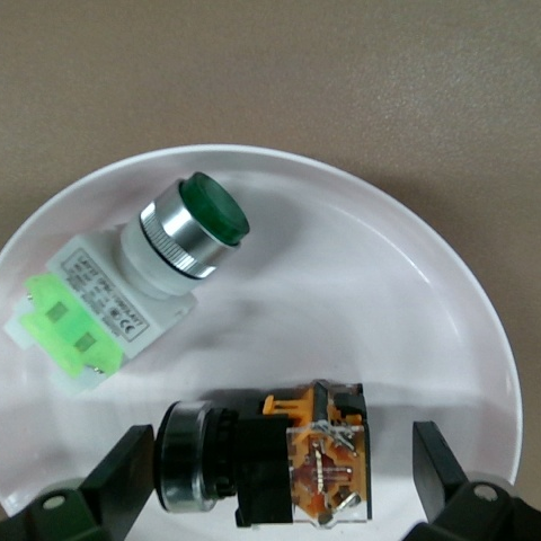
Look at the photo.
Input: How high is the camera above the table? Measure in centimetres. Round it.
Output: 14 centimeters.
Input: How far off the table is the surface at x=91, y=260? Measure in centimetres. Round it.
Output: 3 centimeters.
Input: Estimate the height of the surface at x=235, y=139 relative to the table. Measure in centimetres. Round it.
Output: 0 centimeters.
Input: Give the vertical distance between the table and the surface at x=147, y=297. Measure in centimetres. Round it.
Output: 3 centimeters.
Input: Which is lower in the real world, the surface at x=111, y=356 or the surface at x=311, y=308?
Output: The surface at x=311, y=308.
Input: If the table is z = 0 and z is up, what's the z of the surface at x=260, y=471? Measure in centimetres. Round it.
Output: 3 centimeters.
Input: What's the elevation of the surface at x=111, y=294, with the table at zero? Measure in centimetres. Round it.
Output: 3 centimeters.
